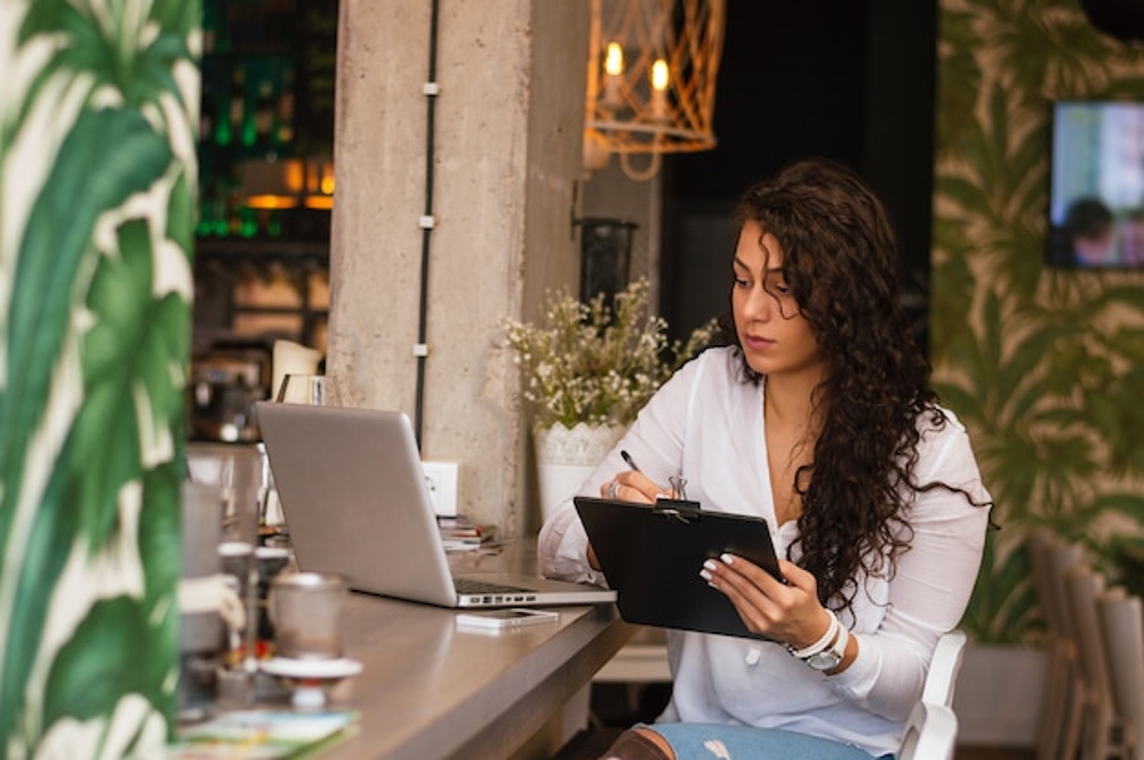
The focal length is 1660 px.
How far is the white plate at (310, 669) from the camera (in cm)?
155.8
